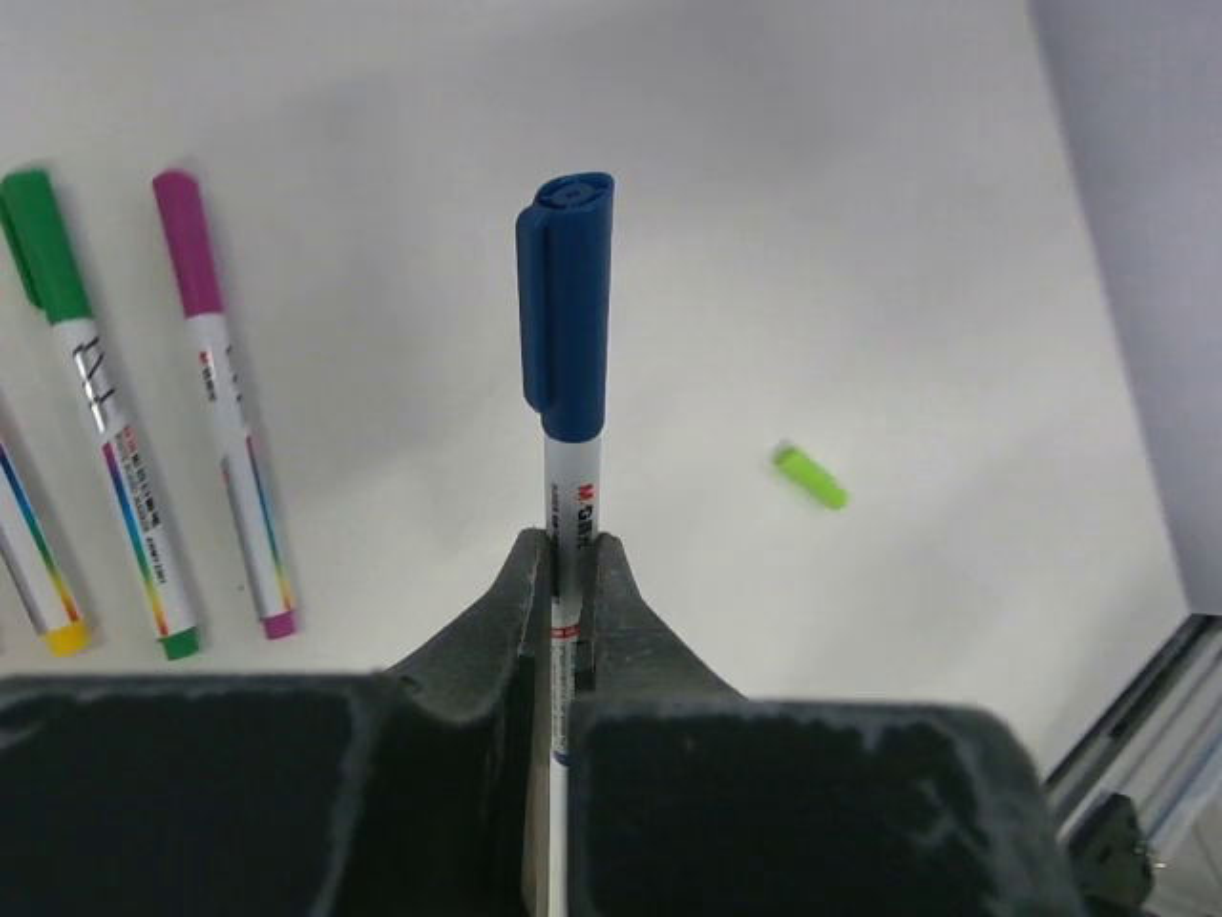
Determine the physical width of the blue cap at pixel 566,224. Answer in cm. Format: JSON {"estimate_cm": 1.3}
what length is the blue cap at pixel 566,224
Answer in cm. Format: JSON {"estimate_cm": 4.0}
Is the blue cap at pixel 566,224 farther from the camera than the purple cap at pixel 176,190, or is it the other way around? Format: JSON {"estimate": "purple cap"}
